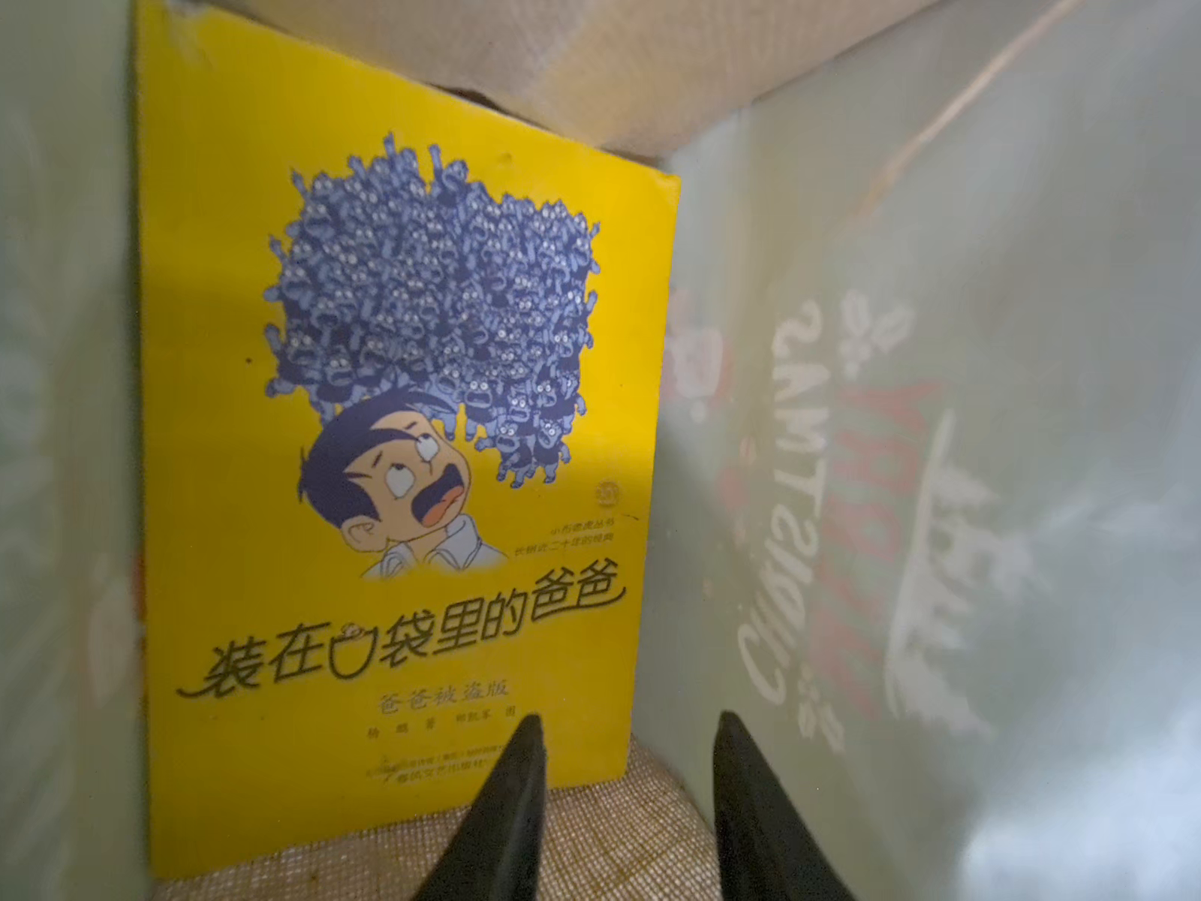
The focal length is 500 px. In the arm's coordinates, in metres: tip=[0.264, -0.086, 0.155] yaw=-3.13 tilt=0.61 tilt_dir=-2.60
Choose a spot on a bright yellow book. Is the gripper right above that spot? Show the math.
Bright yellow book: at (392, 468)
Going straight down, the gripper lands at: (493, 568)
Gap right in the picture ~ -0.029 m
Gap up in the picture ~ 0.034 m
Picture right, in the arm's axes = (cos(yaw), sin(yaw)) = (cos(-3.13), sin(-3.13)) = (-1.000, -0.012)
Picture up, in the arm's axes = (-sin(yaw), cos(yaw)) = (0.012, -1.000)
Move = gap right * picture right + gap up * picture up = -0.029 * (-1.000, -0.012) + 0.034 * (0.012, -1.000) = (0.029, -0.034) m
New position = tip + move = (0.264, -0.086) + (0.029, -0.034) = (0.293, -0.120) m
Length of the move = sqrt(0.029**2 + (-0.034)**2) = 0.045 m
Lined up (within 0.02 m)? 0.045 >= 0.02, so no
